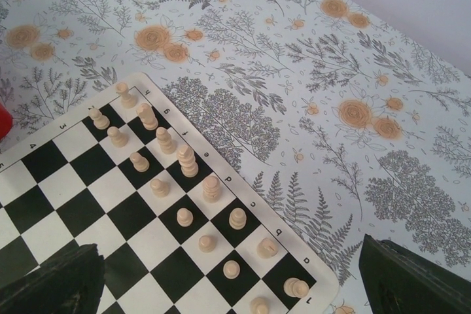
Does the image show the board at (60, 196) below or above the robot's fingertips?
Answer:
above
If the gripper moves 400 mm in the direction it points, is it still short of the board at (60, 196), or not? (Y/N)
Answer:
N
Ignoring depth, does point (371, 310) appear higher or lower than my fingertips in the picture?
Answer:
lower
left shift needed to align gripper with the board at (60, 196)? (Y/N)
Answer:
Y
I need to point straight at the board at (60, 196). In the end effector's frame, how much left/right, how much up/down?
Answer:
left 184 mm; down 87 mm
